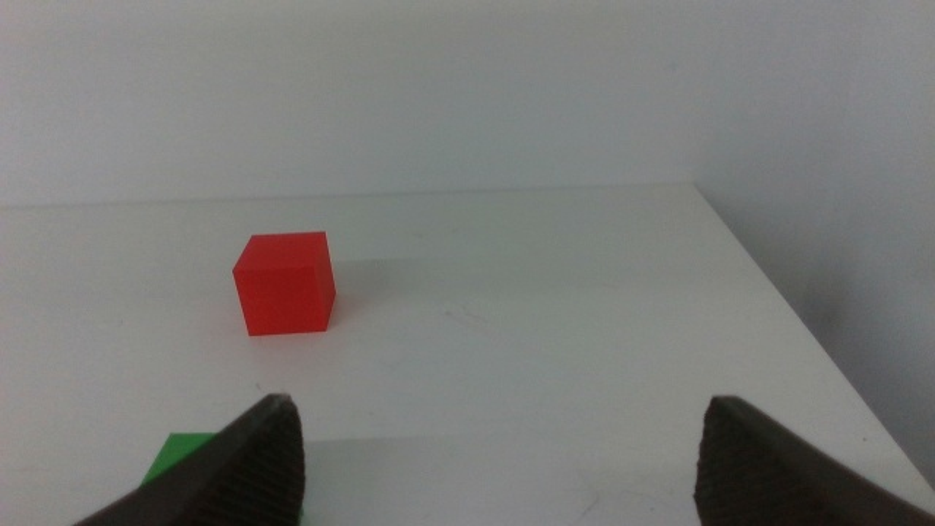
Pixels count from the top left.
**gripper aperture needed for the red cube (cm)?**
~6.2 cm

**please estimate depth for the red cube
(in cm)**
~42.7 cm

